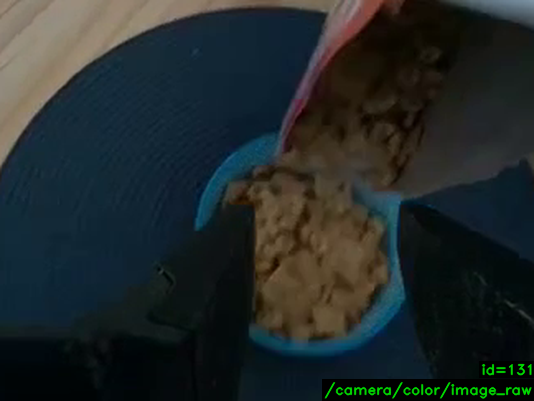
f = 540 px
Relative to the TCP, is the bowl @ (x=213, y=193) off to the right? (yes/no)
no
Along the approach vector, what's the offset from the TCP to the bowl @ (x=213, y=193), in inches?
6.5
